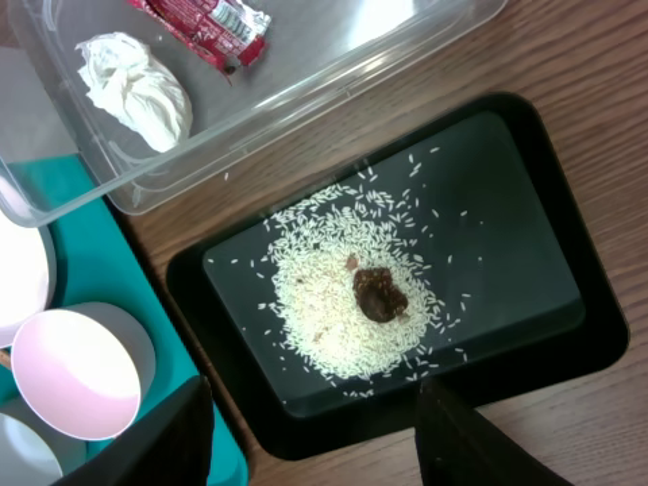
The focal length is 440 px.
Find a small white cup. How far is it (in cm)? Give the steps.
Pixel: (83, 357)
Edges: (53, 427), (108, 303)
Size in pixels = √((108 - 53)² + (427 - 303)²) = 136 px
Real size ≈ 11.7 cm
Depth = focal length · real size / size in pixels = 440 · 11.7 / 136 = 37.9 cm
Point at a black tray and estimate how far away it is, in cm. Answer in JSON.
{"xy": [539, 335], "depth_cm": 31.4}
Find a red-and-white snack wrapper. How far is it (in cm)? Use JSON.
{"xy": [218, 26], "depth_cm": 28.9}
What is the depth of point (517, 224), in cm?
29.7
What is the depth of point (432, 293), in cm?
32.1
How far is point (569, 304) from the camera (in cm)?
30.3
